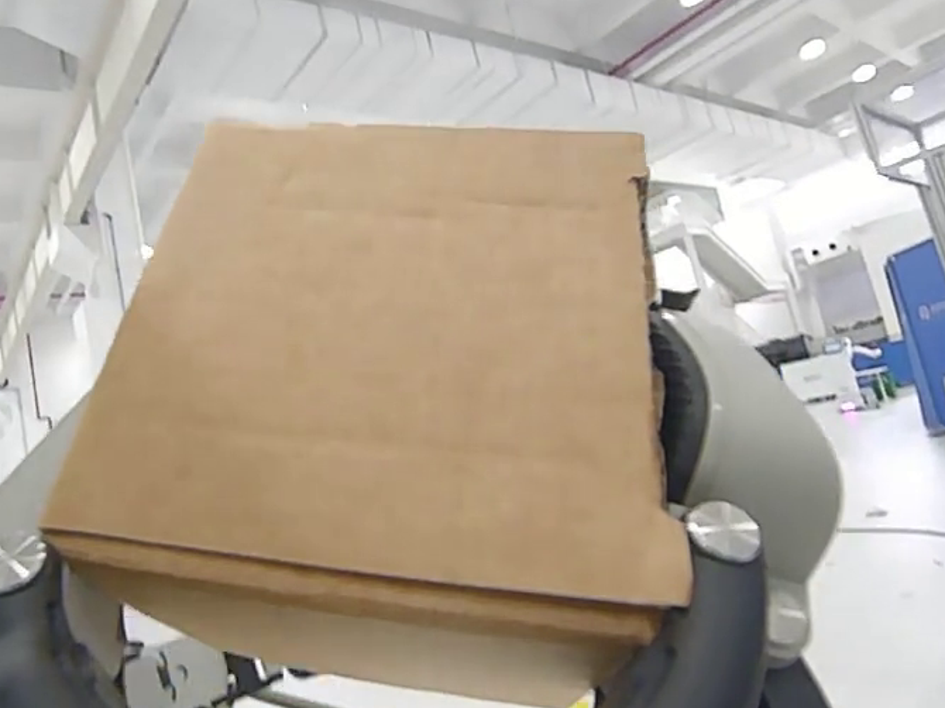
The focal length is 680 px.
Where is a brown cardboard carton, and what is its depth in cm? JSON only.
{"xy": [366, 439], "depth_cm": 8.6}
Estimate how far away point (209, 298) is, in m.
0.101
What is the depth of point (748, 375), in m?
0.096
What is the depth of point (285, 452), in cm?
8.6
